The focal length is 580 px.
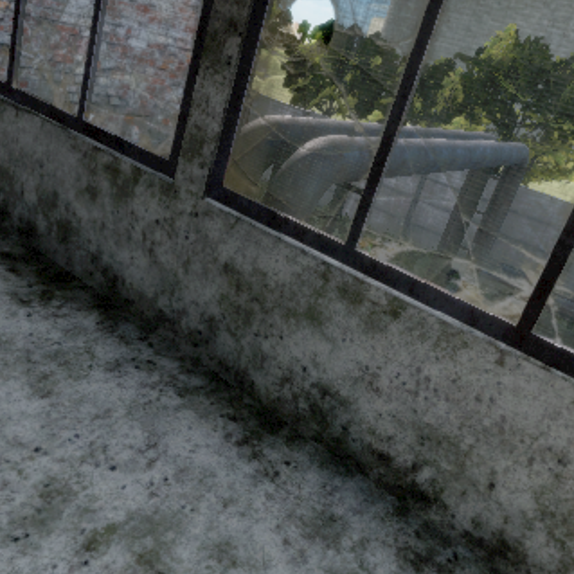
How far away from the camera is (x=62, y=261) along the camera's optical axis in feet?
11.2

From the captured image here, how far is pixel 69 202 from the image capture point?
327cm

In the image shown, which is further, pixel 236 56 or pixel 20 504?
pixel 236 56

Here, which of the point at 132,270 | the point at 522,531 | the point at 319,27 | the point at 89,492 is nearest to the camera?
the point at 89,492

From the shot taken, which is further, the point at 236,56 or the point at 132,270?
the point at 132,270

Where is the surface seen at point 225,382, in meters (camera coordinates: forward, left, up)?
(2.86, 0.31, -0.46)

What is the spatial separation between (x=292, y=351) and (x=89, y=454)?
96 cm

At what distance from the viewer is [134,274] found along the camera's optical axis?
10.1 ft

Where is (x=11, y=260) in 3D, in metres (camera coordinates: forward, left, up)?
(3.31, 1.64, 0.17)

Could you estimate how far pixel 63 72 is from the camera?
18.2 feet

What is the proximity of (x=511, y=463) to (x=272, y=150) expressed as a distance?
5.31m

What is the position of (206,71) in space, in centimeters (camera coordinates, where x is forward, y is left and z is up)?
(257, 38, 100)

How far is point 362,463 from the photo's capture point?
2544 mm

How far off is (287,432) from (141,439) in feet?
2.20

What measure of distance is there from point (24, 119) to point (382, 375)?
260cm

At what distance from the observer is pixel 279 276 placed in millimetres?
2580

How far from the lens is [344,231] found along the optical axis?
22246 mm

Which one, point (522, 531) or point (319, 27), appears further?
point (319, 27)

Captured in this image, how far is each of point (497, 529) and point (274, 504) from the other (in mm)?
838

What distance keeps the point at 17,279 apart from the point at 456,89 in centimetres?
2435

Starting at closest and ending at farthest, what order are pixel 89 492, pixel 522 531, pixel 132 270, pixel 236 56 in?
pixel 89 492 → pixel 522 531 → pixel 236 56 → pixel 132 270

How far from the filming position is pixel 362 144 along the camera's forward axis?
716 centimetres

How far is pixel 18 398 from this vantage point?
231 centimetres
